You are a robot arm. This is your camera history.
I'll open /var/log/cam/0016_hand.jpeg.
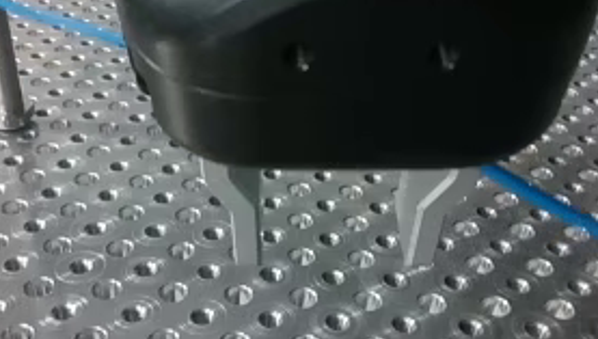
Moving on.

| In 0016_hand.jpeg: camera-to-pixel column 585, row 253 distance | 23.0cm. |
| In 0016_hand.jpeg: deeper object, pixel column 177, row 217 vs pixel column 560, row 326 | Pixel column 177, row 217. |
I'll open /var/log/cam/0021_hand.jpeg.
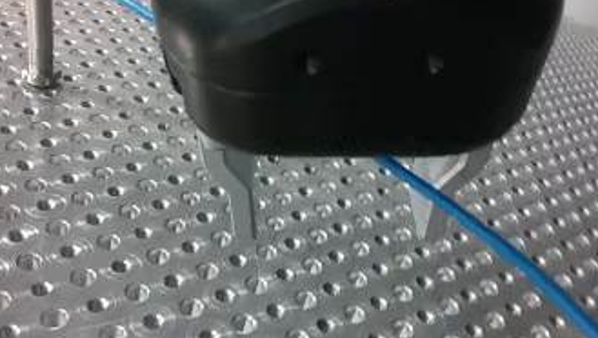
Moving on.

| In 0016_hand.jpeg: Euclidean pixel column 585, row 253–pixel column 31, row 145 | 21.4cm. |
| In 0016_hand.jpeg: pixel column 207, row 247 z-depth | 21.8cm. |
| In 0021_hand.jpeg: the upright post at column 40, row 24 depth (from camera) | 27.6cm. |
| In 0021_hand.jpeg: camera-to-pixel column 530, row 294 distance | 25.2cm. |
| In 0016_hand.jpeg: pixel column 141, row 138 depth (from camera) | 27.4cm. |
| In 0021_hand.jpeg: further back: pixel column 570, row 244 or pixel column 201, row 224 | Pixel column 570, row 244. |
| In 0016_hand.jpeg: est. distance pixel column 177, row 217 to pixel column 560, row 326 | 13.1cm. |
